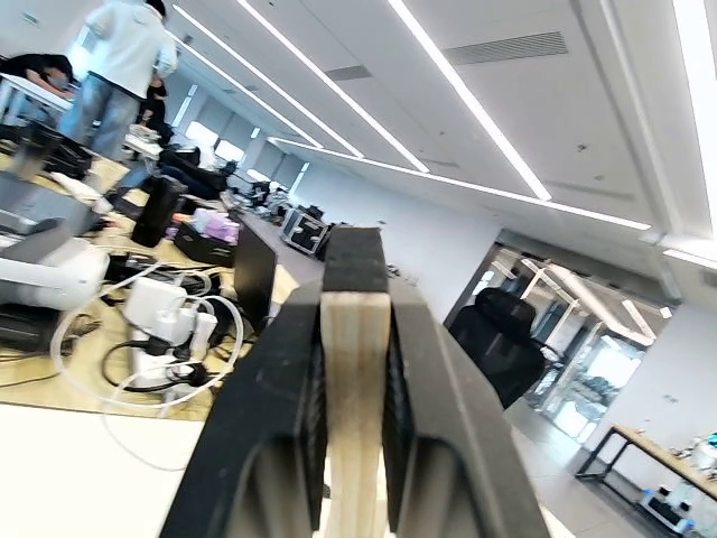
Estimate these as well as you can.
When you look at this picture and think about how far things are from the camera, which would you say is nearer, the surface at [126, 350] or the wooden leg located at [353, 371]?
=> The wooden leg located at [353, 371]
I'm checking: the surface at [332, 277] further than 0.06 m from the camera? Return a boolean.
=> True
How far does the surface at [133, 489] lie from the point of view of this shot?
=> 36.0 cm
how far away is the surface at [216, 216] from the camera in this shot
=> 119.8 cm
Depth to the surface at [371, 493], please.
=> 9.4 cm
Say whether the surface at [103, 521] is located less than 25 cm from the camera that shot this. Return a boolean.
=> False
